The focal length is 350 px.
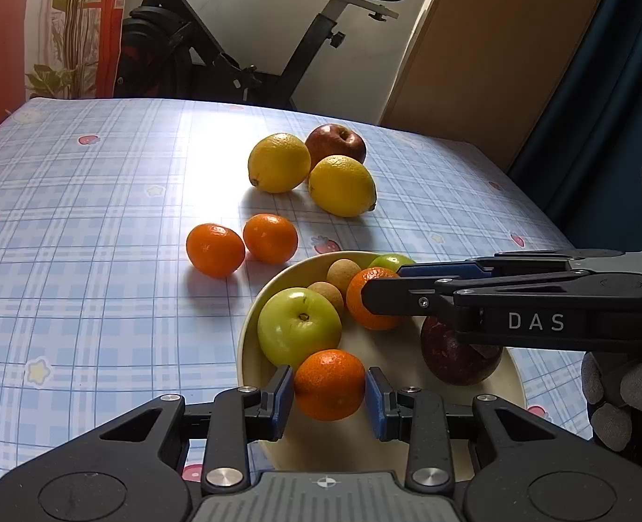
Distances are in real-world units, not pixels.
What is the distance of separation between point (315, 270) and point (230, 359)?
0.082 meters

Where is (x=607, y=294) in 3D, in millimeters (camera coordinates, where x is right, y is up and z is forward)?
(90, -8, 82)

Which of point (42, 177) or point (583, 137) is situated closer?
point (42, 177)

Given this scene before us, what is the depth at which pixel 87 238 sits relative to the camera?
9.04 inches

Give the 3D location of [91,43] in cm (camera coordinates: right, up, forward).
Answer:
(-66.0, 64.8, 70.6)

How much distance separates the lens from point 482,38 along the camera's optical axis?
1.805 ft

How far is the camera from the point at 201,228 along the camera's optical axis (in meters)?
0.228

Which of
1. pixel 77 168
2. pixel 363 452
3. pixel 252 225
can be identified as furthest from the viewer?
pixel 77 168

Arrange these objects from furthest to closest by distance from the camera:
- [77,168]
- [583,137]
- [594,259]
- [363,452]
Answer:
[583,137]
[77,168]
[363,452]
[594,259]

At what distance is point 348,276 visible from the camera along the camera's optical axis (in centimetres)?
23.9

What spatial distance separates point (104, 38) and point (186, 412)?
3.767 ft

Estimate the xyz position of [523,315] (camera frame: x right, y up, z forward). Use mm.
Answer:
(69, -17, 104)

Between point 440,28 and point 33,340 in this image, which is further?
point 440,28

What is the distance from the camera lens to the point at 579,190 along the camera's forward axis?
22.31 inches

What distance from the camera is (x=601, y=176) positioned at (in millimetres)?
494

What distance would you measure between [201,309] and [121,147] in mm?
238

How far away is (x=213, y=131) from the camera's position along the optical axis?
1.316 feet

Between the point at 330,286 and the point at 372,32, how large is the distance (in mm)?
1227

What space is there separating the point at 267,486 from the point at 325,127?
345mm

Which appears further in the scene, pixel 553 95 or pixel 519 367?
pixel 553 95

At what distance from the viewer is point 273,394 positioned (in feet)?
0.358

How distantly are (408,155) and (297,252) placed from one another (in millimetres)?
319

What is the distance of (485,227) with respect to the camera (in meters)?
0.421
